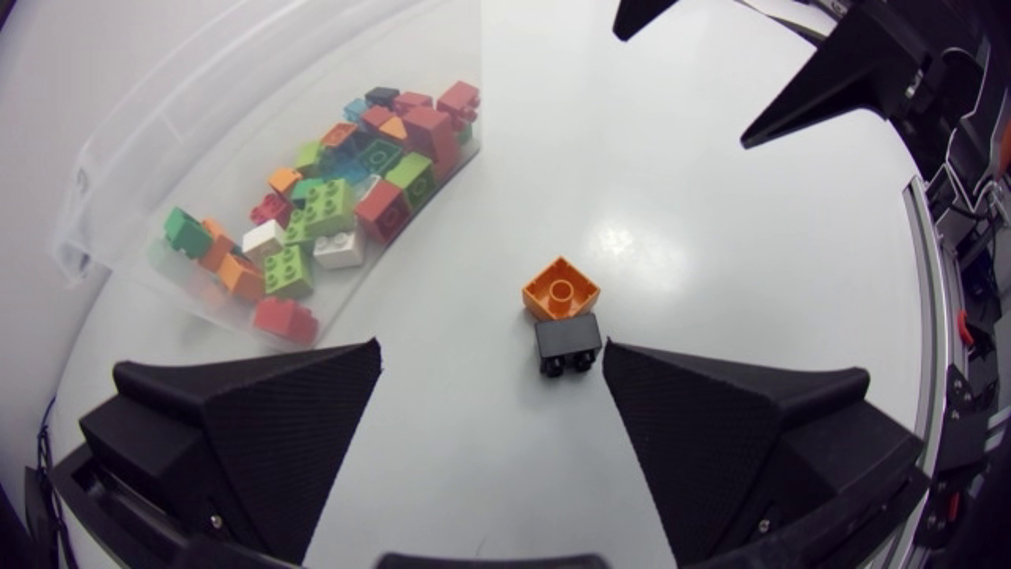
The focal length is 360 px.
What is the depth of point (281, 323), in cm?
17.8
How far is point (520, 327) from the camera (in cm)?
20.9
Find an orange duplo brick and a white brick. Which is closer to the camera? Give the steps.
Orange duplo brick: at (559, 293), depth ≈ 20.4 cm
White brick: at (264, 237), depth ≈ 14.4 cm
Depths: 14.4 < 20.4
Closer to the camera: white brick
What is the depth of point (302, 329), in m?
0.20
